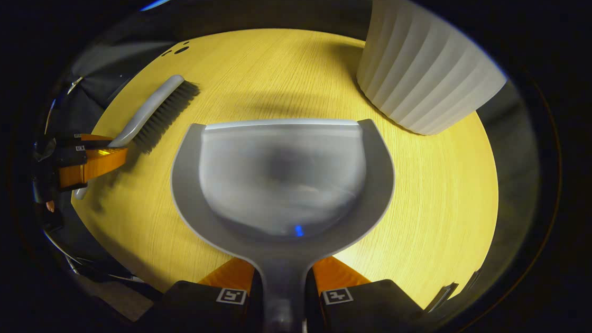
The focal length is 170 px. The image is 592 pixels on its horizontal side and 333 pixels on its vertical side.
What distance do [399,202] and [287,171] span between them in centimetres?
13.7

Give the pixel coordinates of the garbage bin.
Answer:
(417,81)

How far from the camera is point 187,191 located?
13.0 cm

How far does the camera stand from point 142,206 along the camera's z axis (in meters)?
0.149

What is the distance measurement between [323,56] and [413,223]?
1.080ft

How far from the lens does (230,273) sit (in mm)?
85

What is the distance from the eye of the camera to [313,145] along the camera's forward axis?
0.559 ft

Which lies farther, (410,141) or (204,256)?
(410,141)

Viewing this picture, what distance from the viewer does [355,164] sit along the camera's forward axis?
16.8 cm

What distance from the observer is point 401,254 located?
14.6 centimetres

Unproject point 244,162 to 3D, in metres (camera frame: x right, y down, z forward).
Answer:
(-0.051, -0.005, 0.164)

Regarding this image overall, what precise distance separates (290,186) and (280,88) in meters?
0.156

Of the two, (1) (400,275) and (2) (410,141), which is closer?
(1) (400,275)

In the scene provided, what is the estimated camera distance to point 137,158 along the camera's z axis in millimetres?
171

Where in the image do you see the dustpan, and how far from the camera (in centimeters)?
[280,180], 16.1 centimeters

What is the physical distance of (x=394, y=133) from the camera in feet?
0.652

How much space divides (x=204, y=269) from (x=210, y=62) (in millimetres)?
387

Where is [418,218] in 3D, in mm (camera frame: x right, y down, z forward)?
(154, 70, 160)
